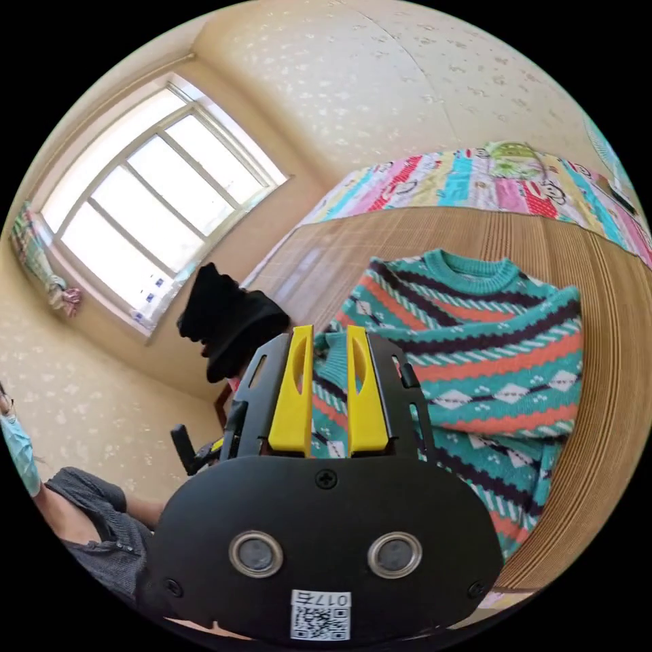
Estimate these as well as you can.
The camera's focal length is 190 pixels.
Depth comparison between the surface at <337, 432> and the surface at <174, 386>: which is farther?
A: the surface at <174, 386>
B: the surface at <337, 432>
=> A
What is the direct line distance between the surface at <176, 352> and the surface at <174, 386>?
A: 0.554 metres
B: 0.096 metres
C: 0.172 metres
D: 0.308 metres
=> D
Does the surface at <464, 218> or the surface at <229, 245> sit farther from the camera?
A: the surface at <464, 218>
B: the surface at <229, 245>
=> B
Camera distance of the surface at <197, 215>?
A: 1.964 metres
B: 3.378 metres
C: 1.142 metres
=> C
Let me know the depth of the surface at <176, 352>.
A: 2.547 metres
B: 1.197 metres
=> B
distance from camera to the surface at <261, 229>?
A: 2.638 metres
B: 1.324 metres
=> B
